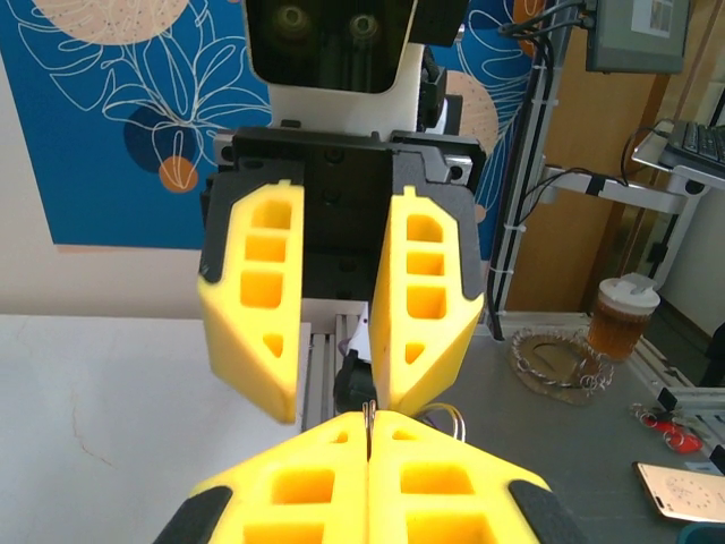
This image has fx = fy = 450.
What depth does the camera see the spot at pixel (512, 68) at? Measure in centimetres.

66.6cm.

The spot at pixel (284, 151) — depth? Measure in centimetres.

14.5cm.

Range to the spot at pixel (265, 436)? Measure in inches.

23.0in.

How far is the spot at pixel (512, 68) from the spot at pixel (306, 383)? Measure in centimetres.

57.0cm.

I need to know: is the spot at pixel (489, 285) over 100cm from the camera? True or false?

False.

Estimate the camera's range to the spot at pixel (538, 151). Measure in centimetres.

69.5cm.

